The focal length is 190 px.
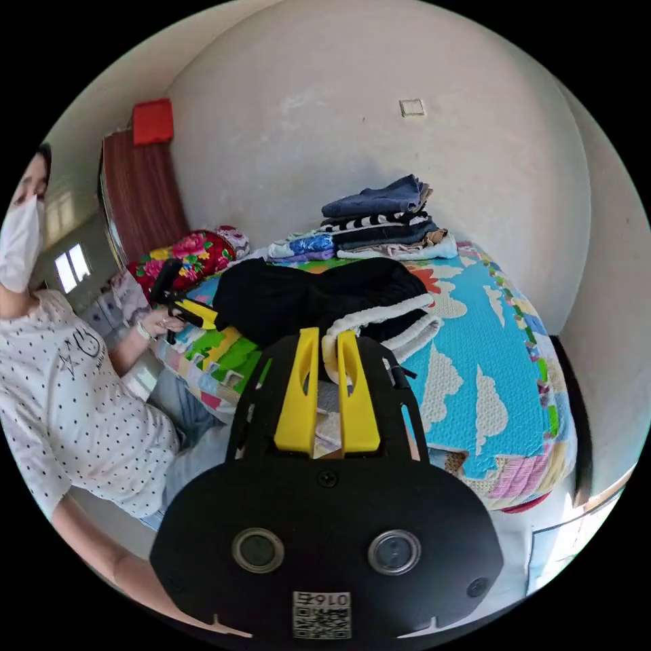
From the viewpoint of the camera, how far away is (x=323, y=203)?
4.056ft

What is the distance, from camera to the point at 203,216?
1730mm

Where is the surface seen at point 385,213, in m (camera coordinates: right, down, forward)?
(0.249, -0.474, 0.708)

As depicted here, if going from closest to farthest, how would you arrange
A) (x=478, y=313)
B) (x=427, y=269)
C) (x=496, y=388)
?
(x=496, y=388)
(x=478, y=313)
(x=427, y=269)

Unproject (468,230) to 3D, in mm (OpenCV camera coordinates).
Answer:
(904, -613, 925)

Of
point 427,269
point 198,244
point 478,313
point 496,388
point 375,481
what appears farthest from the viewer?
point 198,244

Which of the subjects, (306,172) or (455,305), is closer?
(455,305)

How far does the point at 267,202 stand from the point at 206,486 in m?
1.800

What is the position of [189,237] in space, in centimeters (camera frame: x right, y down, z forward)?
(-126.6, -83.1, 142.1)

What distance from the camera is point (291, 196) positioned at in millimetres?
1294

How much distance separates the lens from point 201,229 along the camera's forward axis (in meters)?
1.518

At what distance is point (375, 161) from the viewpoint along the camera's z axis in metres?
0.922

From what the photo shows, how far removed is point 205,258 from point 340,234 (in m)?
1.140

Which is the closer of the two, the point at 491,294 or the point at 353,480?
the point at 353,480

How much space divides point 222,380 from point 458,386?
0.457 m

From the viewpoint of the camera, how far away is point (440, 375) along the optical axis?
0.272 metres

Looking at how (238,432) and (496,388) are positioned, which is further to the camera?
(496,388)

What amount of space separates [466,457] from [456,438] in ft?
0.098

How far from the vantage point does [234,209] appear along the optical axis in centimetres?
154.6

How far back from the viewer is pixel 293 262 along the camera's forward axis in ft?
3.655

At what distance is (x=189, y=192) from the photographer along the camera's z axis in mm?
1561

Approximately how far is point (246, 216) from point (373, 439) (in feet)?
6.539

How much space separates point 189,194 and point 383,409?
2.683 metres
